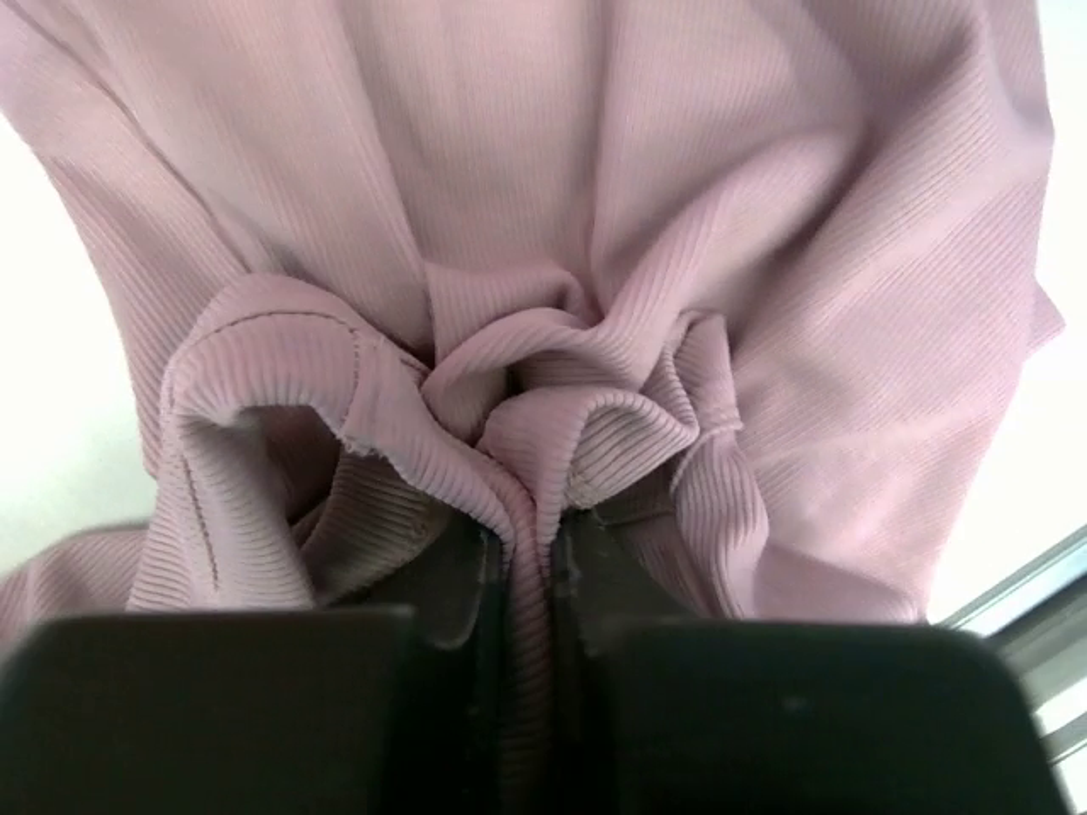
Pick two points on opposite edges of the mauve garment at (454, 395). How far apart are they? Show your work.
Real span ~ 17.5 cm
Edge pixels: (136, 395), (1009, 395)
Span in pixels = 1009 - 136 = 873 px
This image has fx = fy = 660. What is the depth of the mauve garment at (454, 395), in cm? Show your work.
Depth = focal length * real span / span in pixels = 660 * 17.5 / 873 = 13.2 cm
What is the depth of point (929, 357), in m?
0.133
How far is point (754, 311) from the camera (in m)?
0.134
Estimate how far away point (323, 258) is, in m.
0.120
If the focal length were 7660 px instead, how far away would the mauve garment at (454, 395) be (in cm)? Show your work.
Depth = focal length * real span / span in pixels = 7660 * 17.5 / 873 = 153.6 cm
